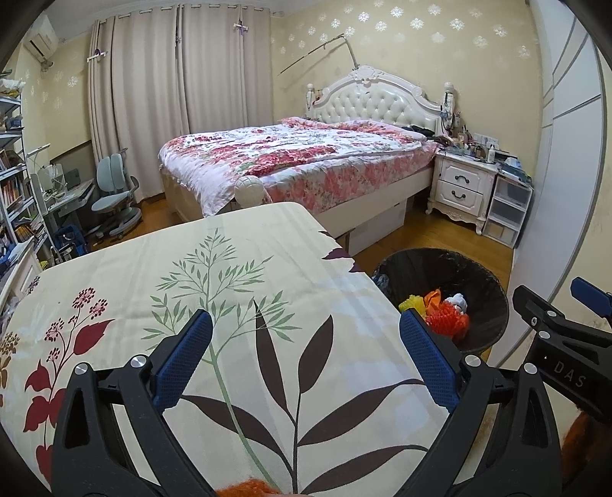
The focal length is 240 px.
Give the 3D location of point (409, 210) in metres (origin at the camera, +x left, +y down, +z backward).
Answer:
(-0.882, -0.318, -1.878)

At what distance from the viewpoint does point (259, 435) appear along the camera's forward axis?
13.8cm

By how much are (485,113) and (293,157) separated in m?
1.90

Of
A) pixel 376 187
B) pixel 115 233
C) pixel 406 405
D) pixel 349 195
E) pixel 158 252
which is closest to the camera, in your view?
pixel 406 405

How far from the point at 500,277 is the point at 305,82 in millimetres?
3183

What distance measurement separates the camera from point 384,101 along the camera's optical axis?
2.00 meters

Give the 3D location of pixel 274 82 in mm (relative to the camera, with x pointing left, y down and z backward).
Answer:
(487, -2467, -2892)

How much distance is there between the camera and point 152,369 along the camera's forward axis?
60 millimetres

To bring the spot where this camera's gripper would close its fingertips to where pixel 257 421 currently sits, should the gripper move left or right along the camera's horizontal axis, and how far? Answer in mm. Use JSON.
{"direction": "left", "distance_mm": 40}

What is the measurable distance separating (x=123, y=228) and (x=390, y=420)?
8.074 ft

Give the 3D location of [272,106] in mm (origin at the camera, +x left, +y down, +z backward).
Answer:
(514, -2076, -3022)

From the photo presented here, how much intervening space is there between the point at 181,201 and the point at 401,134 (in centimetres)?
172.6

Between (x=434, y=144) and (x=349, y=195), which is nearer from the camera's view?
(x=349, y=195)

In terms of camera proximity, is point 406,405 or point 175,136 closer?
point 406,405

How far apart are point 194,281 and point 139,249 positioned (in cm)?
18.6

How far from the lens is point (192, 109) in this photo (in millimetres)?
2277

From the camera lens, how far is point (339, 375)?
0.615 ft

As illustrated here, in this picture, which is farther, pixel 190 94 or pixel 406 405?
pixel 190 94

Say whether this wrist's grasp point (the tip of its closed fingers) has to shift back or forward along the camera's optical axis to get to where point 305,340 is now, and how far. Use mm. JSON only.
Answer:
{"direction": "forward", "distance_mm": 90}

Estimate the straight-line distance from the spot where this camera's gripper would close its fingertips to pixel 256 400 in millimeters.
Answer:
109

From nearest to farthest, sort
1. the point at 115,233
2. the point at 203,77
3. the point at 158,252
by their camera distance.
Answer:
the point at 158,252 < the point at 115,233 < the point at 203,77

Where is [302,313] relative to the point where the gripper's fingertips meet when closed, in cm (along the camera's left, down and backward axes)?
(0.4, 3.8, -12.1)

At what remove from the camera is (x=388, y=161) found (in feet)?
3.81

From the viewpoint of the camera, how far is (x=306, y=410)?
15.9 centimetres

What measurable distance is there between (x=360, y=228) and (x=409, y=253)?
86.5 cm

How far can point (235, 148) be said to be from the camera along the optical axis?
115.3 cm

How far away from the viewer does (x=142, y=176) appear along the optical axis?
222.7 centimetres
